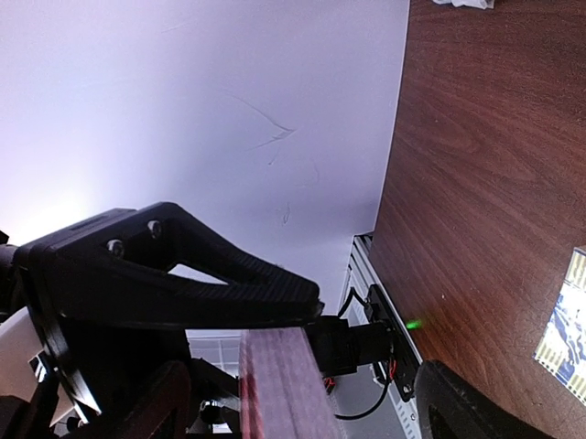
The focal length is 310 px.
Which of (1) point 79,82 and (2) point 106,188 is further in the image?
(2) point 106,188

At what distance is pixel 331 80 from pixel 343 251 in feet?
1.128

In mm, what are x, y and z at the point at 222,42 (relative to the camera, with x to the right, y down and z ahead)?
(-105, -246, 381)

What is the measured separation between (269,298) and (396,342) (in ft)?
1.318

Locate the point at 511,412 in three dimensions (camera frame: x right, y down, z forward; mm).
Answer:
(195, 178, 198)

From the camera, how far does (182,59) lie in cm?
38.5

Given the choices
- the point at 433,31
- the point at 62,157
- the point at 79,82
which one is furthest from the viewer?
the point at 62,157

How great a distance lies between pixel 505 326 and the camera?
0.224 m

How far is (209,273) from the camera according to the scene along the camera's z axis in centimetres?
11.3

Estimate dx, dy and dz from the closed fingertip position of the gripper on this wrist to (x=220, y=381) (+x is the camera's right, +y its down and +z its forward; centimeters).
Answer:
(-4.0, 2.7, 4.4)

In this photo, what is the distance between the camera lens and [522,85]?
0.193 metres

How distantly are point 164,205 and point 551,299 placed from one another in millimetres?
264

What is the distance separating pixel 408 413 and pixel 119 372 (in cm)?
41.5

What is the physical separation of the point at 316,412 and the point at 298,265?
58.2cm

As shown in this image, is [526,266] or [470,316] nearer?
[526,266]

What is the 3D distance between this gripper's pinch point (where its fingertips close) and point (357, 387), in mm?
580

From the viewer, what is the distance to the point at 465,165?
0.922 ft

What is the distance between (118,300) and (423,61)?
1.291 feet

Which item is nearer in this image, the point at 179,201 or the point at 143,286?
the point at 143,286

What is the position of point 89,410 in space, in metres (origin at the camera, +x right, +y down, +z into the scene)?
(-0.090, 0.083, 0.095)

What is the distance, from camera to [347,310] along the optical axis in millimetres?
643

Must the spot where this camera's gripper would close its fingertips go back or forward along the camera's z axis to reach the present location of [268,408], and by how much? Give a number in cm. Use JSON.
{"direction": "back", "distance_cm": 3.9}

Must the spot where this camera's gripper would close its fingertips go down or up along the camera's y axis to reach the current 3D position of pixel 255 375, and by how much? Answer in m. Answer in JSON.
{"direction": "up", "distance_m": 0.019}

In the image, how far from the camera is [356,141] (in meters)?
0.484

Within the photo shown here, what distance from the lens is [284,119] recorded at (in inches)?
17.98

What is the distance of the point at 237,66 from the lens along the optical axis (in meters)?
0.404

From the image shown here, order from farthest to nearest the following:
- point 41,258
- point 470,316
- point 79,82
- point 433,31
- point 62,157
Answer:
point 62,157
point 79,82
point 433,31
point 470,316
point 41,258
